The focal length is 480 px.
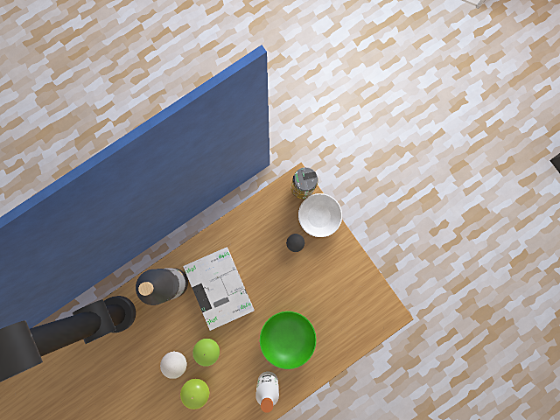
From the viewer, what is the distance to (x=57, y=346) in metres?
0.978

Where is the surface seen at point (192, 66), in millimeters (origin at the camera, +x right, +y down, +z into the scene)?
(-428, -701, 2332)

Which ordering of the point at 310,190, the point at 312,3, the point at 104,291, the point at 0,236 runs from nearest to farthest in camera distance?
the point at 0,236, the point at 310,190, the point at 104,291, the point at 312,3

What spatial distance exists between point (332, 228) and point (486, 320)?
4.055ft

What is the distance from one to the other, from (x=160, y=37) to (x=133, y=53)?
15.5 centimetres

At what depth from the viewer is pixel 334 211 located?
141.7cm

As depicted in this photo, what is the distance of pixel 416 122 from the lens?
2.319m

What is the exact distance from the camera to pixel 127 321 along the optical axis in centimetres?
135.4

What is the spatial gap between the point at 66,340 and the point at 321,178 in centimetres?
148.9

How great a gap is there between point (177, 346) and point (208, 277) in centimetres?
21.8

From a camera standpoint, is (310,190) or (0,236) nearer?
(0,236)

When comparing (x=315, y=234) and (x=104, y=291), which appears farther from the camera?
(x=104, y=291)

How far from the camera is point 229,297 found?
53.98 inches

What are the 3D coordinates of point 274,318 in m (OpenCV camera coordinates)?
(-0.016, 0.308, 1.366)

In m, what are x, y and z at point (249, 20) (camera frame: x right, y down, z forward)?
(-0.149, -0.935, 2.362)

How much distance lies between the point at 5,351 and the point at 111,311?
427 mm

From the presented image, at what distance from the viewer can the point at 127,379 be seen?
137.1 centimetres

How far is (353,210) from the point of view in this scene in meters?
2.267

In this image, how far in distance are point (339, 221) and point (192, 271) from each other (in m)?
0.449

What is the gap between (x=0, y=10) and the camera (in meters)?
2.348

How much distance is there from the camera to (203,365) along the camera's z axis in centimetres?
132.6

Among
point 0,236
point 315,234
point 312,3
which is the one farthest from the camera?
point 312,3
